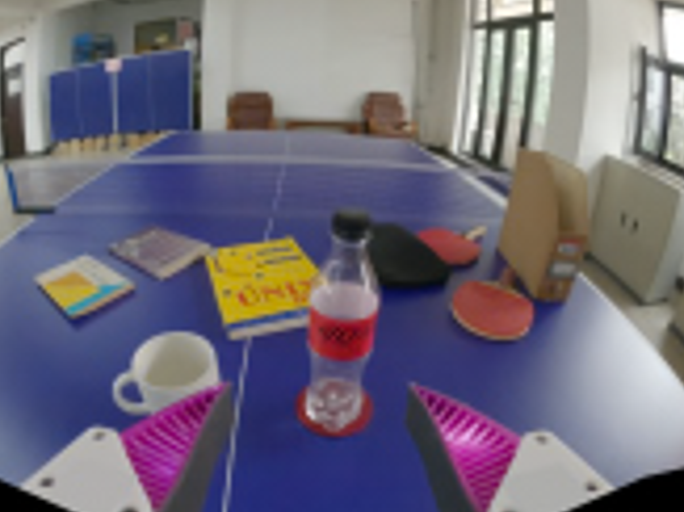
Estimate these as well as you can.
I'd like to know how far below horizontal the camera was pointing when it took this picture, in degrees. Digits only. 27
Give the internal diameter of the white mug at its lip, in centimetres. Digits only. 8.4
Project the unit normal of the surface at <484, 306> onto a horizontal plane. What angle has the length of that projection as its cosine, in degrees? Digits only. 88
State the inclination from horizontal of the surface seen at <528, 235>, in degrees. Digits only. 89
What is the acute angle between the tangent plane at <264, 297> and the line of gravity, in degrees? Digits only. 89
